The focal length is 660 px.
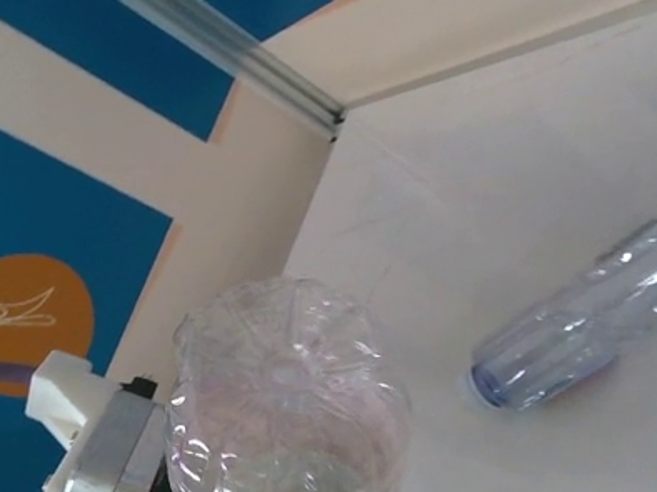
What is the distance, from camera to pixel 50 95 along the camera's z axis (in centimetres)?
74.1

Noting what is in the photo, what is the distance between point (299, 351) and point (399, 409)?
0.03 metres

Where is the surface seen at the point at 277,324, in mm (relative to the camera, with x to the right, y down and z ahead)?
(-14, 21, 176)

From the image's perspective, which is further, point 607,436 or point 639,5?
point 639,5

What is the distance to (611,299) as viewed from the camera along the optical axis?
38.1cm

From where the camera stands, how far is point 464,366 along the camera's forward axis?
1.653 ft

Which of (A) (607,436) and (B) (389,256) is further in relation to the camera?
(B) (389,256)

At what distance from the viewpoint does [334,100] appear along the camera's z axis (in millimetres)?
916

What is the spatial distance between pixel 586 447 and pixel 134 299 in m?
0.56

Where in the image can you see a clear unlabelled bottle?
(607, 314)

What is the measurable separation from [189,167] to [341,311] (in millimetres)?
684

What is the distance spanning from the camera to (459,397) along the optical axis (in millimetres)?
493

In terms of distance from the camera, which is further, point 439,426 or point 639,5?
point 639,5

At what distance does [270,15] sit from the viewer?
0.79 metres

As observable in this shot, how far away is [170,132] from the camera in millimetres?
819

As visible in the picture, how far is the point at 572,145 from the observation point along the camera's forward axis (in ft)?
1.72

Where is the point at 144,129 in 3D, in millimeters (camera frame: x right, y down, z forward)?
(-223, -140, 800)

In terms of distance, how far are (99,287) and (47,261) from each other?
0.212 feet
